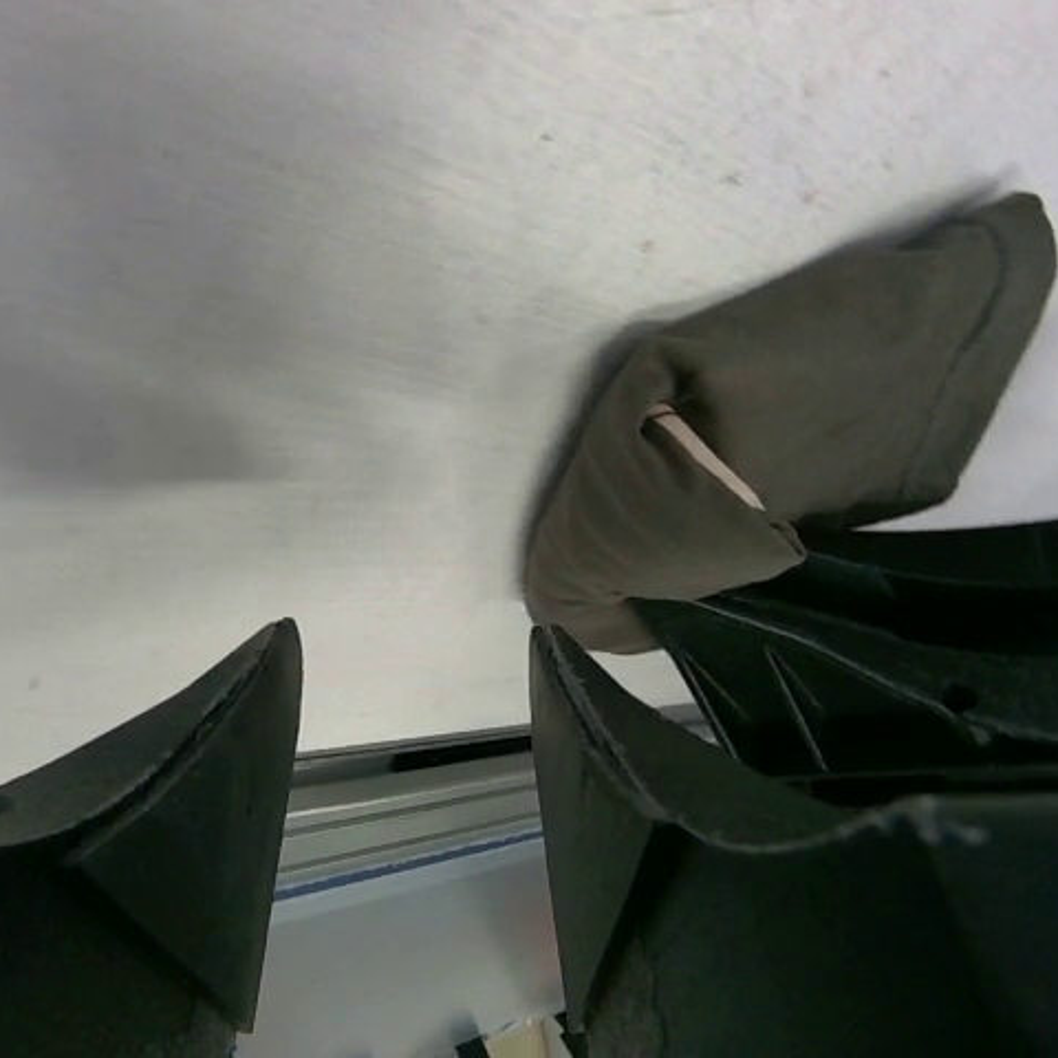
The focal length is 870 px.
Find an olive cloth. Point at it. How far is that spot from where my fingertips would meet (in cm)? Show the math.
Where the fingertips would meet: at (418, 639), depth: about 14.9 cm
Olive cloth: at (832, 395), depth: about 20.6 cm
Ahead = object depth - fingertip depth = 20.6 - 14.9 = 5.7 cm
Right of the fingertips: about 9.7 cm
Down from the fingertips: about -5.1 cm
Straight-line distance = sqrt(ahead^2 + right^2 + down^2) = sqrt(5.7^2 + 9.7^2 + (-5.1)^2) = 12.4 cm
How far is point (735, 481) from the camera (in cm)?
18.6
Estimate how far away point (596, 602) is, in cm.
22.1
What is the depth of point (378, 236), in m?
0.144
